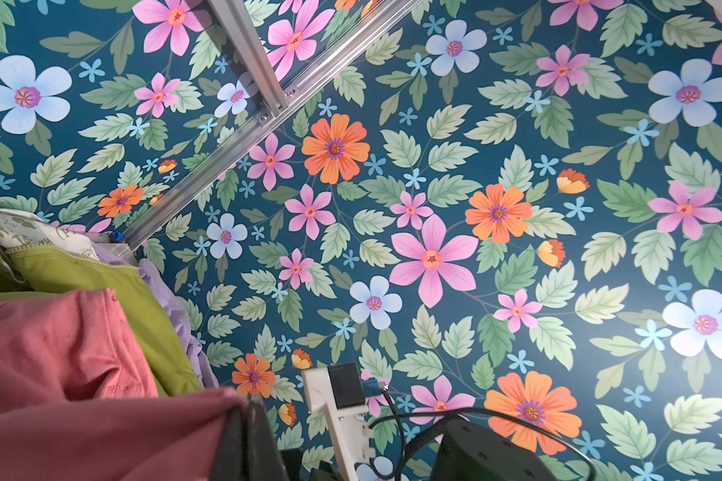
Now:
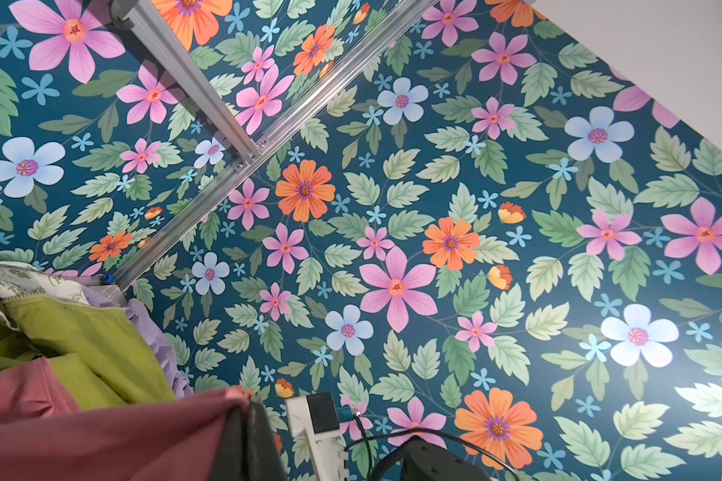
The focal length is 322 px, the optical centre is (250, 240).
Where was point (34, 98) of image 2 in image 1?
[33, 2]
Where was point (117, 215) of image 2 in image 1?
[129, 166]
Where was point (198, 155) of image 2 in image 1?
[220, 101]
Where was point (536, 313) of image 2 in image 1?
[589, 294]
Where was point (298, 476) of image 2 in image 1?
[311, 448]
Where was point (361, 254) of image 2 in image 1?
[394, 222]
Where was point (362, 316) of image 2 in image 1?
[391, 289]
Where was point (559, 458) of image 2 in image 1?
[597, 447]
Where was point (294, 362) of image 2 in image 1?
[313, 333]
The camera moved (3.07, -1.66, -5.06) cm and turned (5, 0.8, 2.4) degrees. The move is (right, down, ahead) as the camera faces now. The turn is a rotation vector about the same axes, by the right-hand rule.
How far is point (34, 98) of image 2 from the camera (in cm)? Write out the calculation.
Match in image 1: (33, 2)
Lens distortion: small, but non-square pixels can throw off triangulation
Depth by eye ≈ 32.9 cm
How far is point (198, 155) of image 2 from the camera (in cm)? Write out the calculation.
Match in image 1: (220, 101)
Lens distortion: small, but non-square pixels can throw off triangulation
Depth by eye ≈ 58.0 cm
